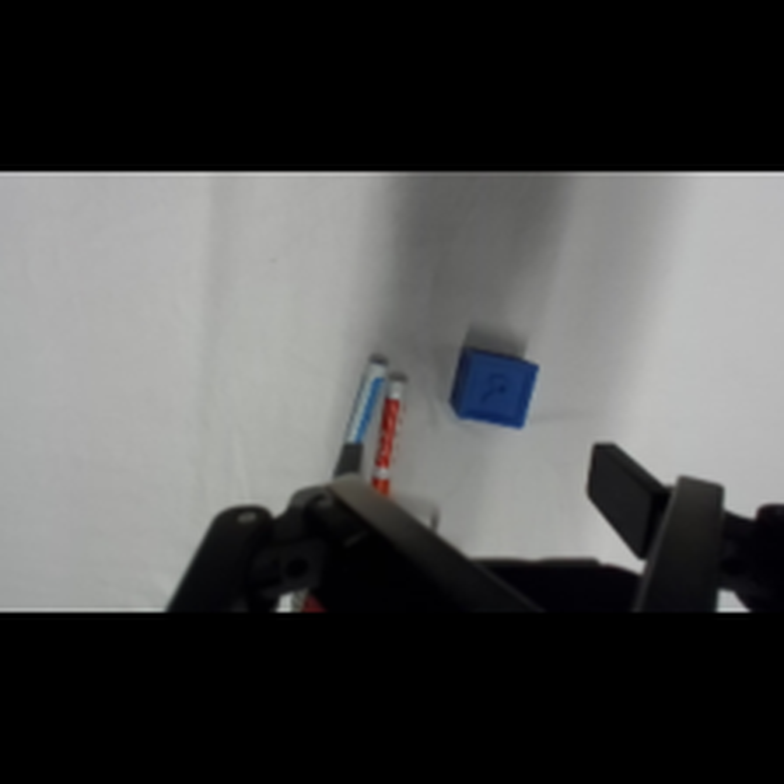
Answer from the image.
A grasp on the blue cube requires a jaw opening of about 5.8 cm.
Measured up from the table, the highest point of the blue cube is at 5.5 cm.
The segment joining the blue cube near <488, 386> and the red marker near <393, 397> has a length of 8.6 cm.
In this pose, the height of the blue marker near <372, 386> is 1.6 cm.
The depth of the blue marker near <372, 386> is 37.6 cm.
